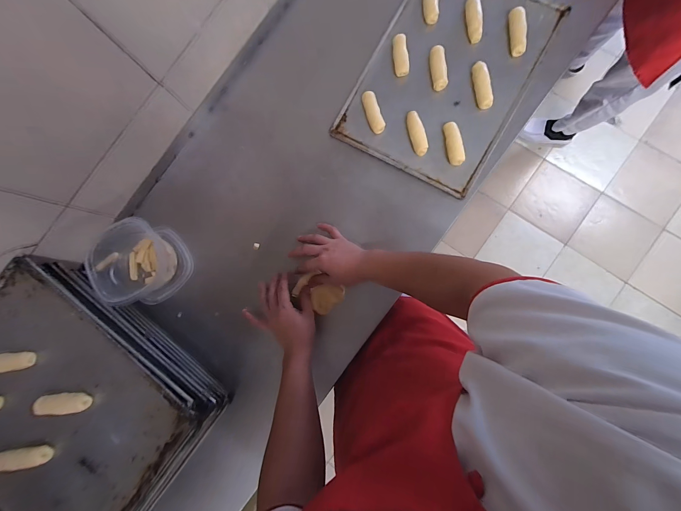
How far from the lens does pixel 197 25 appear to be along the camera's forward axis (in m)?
0.585

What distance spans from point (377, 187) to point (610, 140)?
4.998 feet

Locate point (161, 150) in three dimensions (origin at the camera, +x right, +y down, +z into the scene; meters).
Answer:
(-0.417, -0.245, 0.678)

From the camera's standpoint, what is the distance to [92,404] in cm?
50.6

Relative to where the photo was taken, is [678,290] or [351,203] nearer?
[351,203]

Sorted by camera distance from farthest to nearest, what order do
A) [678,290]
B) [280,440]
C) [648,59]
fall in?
[678,290]
[648,59]
[280,440]

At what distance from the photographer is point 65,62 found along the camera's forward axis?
0.508 m

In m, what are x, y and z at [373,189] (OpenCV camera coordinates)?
(0.074, -0.145, 0.641)

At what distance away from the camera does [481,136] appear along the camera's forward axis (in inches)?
24.10

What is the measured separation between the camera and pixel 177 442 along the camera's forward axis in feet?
1.550

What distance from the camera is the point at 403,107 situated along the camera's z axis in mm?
634

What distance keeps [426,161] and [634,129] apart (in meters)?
1.513

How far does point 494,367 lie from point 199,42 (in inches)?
30.62

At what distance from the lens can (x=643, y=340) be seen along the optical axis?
0.176 metres

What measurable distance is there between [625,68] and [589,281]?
2.928 feet

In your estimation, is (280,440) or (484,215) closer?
(280,440)

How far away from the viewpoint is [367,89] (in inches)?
25.40

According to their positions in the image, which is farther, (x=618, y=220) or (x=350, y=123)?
(x=618, y=220)

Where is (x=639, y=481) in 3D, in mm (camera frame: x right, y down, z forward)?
(131, 99, 127)

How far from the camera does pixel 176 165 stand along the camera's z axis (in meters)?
0.724

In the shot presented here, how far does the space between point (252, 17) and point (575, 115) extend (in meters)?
1.261

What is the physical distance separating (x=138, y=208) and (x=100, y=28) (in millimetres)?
375

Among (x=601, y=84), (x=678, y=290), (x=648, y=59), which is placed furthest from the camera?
(x=678, y=290)
